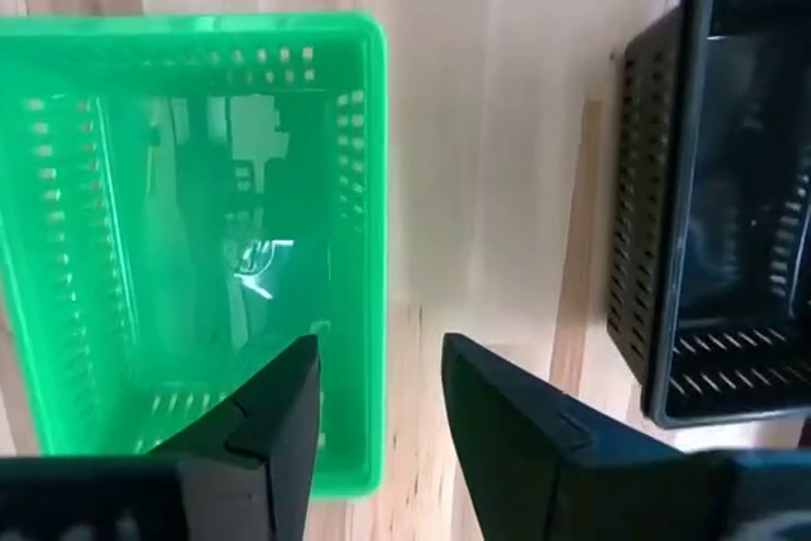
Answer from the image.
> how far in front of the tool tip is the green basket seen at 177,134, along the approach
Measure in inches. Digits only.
4.3
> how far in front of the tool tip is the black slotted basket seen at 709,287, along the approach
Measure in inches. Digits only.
4.6
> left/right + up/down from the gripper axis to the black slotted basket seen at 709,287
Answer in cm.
16.5 right, 3.1 down
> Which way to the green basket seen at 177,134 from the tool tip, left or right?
left
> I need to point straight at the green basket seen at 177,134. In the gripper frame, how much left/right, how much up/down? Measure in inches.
3.0 left, 1.5 up
